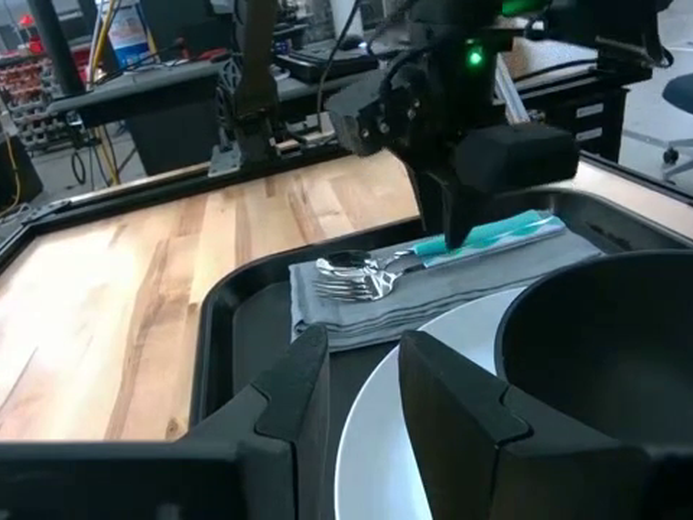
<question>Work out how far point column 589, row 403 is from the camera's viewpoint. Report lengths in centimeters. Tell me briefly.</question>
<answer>Along the camera's viewing axis, point column 589, row 403 is 22.1 centimeters out.</answer>
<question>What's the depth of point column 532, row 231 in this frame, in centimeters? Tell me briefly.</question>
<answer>From the viewpoint of this photo, point column 532, row 231 is 40.9 centimeters away.</answer>
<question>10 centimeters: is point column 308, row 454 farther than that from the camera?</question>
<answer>No</answer>
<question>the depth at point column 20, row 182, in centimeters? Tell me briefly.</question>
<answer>Along the camera's viewing axis, point column 20, row 182 is 323.2 centimeters out.</answer>
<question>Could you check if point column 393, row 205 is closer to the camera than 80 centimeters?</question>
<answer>Yes</answer>
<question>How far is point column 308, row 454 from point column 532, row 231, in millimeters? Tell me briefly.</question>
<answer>Between point column 308, row 454 and point column 532, row 231, the distance is 381 millimeters.</answer>
